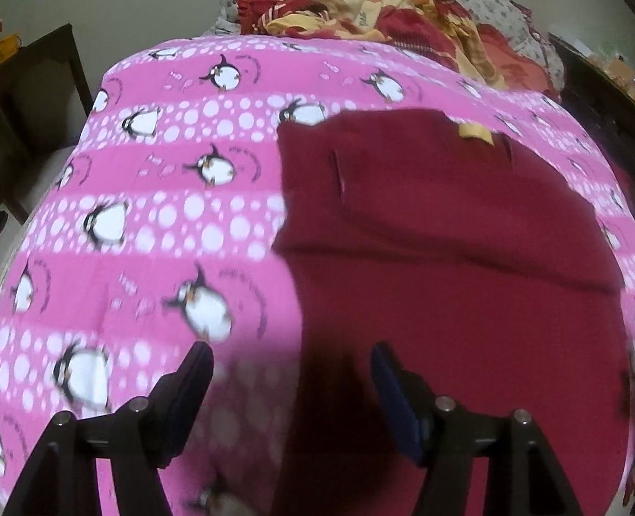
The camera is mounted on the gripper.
Prompt: does the camera sit more than 500 mm from the penguin-print pink sheet at pixel <157, 219>
Yes or no?
Response: no

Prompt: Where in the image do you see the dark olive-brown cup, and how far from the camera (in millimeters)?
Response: not in the image

